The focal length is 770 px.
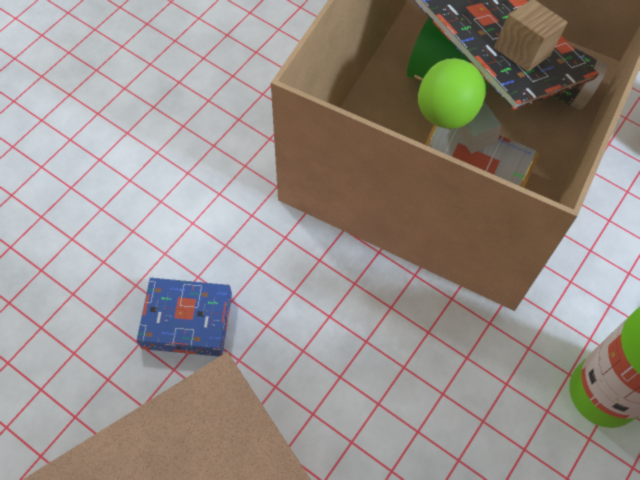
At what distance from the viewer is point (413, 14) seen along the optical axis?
1.043 metres

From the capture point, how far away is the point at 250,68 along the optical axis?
3.281 feet

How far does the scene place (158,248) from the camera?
0.881m

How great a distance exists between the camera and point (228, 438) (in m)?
0.728

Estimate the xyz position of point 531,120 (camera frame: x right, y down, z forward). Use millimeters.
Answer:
(266, -150, 967)

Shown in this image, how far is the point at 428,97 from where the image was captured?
0.795 meters

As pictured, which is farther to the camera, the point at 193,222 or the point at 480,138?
the point at 193,222

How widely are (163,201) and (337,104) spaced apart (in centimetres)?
24.4

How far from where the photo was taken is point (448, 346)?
83.4 cm

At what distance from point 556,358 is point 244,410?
34.2 cm

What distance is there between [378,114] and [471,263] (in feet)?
0.835

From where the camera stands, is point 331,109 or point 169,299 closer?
point 331,109

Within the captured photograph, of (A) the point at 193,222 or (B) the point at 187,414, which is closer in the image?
(B) the point at 187,414

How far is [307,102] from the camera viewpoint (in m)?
0.713

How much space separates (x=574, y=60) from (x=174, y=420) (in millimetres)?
571

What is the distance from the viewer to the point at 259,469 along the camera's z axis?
0.716 m

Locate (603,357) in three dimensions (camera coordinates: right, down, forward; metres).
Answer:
(0.266, 0.110, 0.722)

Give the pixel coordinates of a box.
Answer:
(185, 317)
